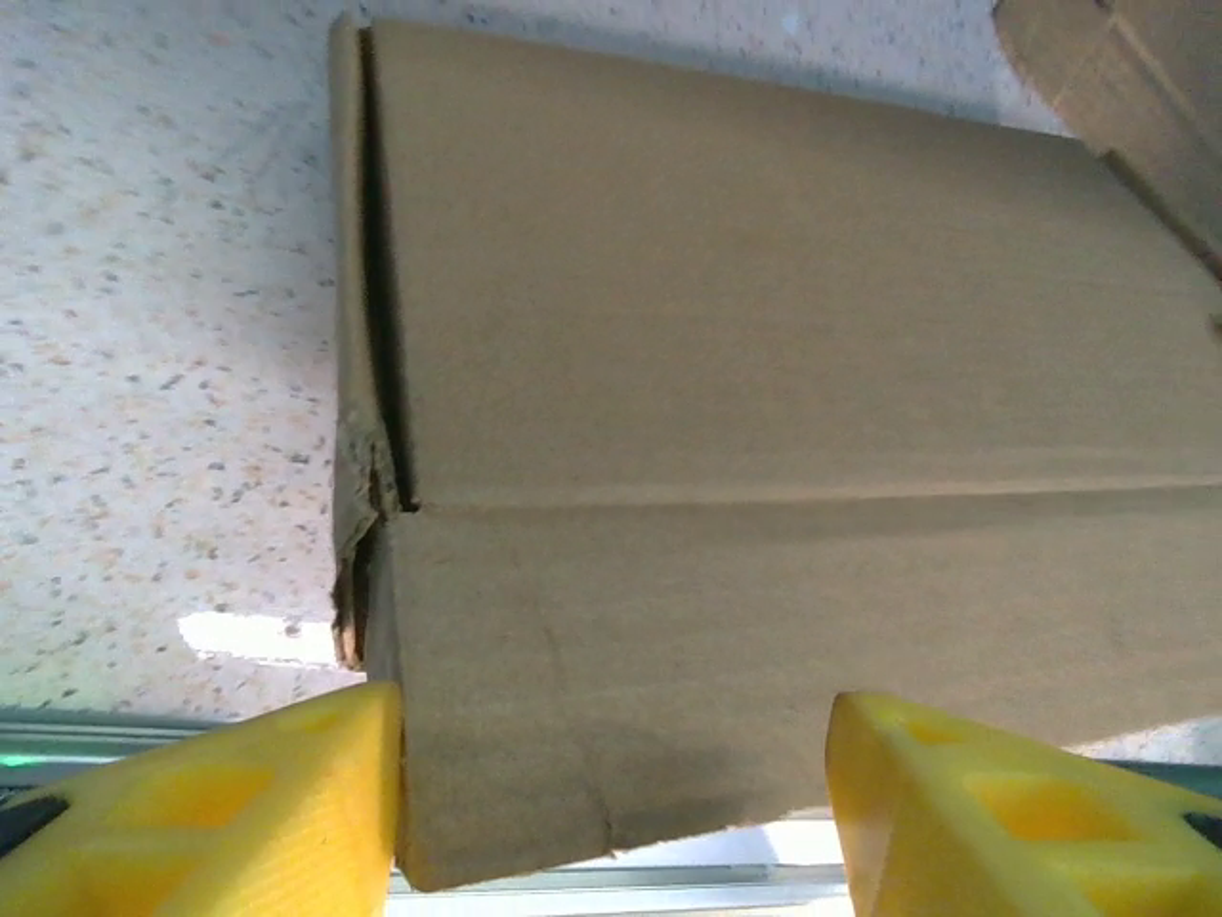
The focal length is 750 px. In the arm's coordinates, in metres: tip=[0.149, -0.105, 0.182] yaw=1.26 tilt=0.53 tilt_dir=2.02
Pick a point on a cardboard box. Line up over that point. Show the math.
Cardboard box: at (760, 400)
Going straight down, the gripper lands at: (587, 692)
Error right in the picture ≈ 0.049 m
Error up in the picture ≈ 0.039 m
Picture right, in the arm's axes = (cos(yaw), sin(yaw)) = (cos(1.26), sin(1.26)) = (0.306, 0.952)
Picture up, in the arm's axes = (-sin(yaw), cos(yaw)) = (-0.952, 0.306)
Move = error right · picture right + error up · picture up = 0.049 · (0.306, 0.952) + 0.039 · (-0.952, 0.306) = (-0.022, 0.059) m
Goal = tip + move = (0.149, -0.105) + (-0.022, 0.059) = (0.127, -0.046) m
Distance to move = √((-0.022)² + 0.059²) = 0.063 m
Lined up already (within 0.02 m)? 0.063 ≥ 0.02, so no
